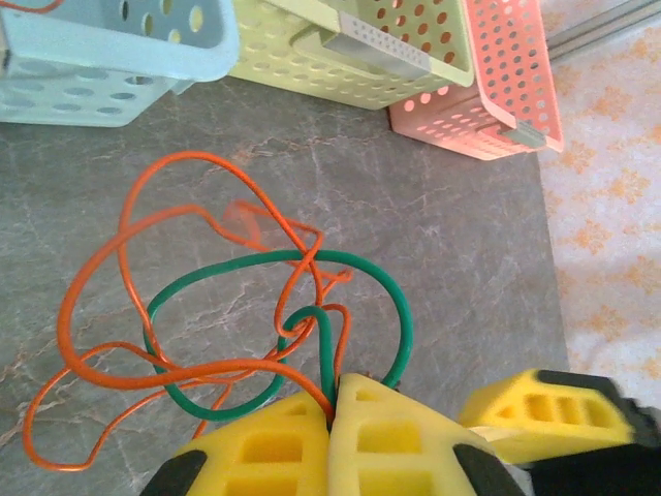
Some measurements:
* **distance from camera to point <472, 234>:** 43 cm
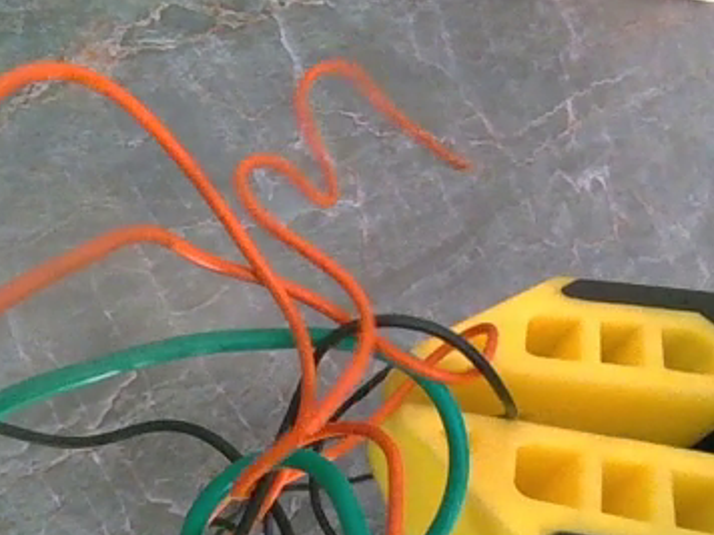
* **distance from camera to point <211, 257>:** 20 cm
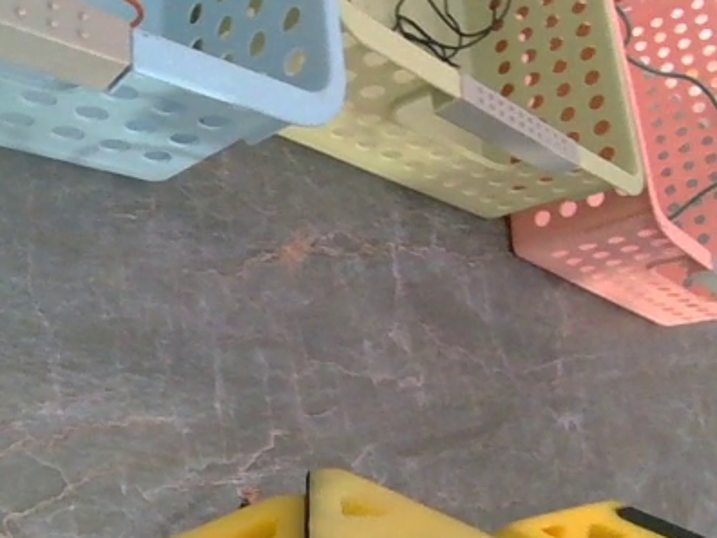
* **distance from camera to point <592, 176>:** 32 cm
